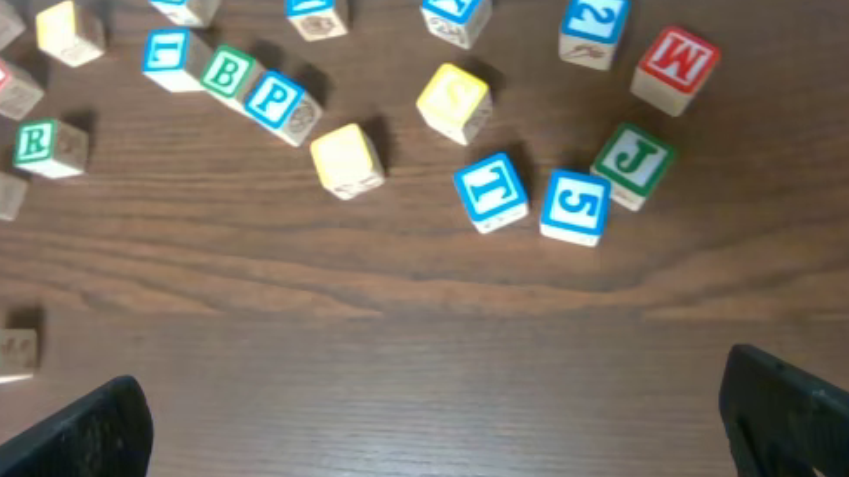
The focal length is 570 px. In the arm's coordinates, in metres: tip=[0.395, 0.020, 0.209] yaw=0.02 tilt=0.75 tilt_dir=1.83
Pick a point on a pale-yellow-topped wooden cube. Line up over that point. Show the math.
Pale-yellow-topped wooden cube: at (454, 101)
Going straight down, the gripper lands at: (507, 387)
Error right in the picture ≈ -0.019 m
Error up in the picture ≈ 0.149 m
Picture right, in the arm's axes = (cos(yaw), sin(yaw)) = (cos(0.02), sin(0.02)) = (1.000, 0.020)
Picture up, in the arm's axes = (-sin(yaw), cos(yaw)) = (-0.020, 1.000)
Move = error right × picture right + error up × picture up = -0.019 × (1.000, 0.020) + 0.149 × (-0.020, 1.000) = (-0.022, 0.149) m
Target = tip + move = (0.395, 0.020) + (-0.022, 0.149) = (0.373, 0.169) m
Length of the move = √((-0.022)² + 0.149²) = 0.151 m
Lined up already (within 0.02 m)? 0.151 ≥ 0.02, so no
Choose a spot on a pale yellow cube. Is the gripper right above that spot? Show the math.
Pale yellow cube: at (68, 26)
Going straight down, the gripper lands at: (507, 387)
Error right in the picture ≈ -0.288 m
Error up in the picture ≈ 0.236 m
Picture right, in the arm's axes = (cos(yaw), sin(yaw)) = (cos(0.02), sin(0.02)) = (1.000, 0.020)
Picture up, in the arm's axes = (-sin(yaw), cos(yaw)) = (-0.020, 1.000)
Move = error right × picture right + error up × picture up = -0.288 × (1.000, 0.020) + 0.236 × (-0.020, 1.000) = (-0.293, 0.230) m
Target = tip + move = (0.395, 0.020) + (-0.293, 0.230) = (0.102, 0.250) m
Length of the move = √((-0.293)² + 0.230²) = 0.372 m
Lined up (within 0.02 m)? 0.372 ≥ 0.02, so no
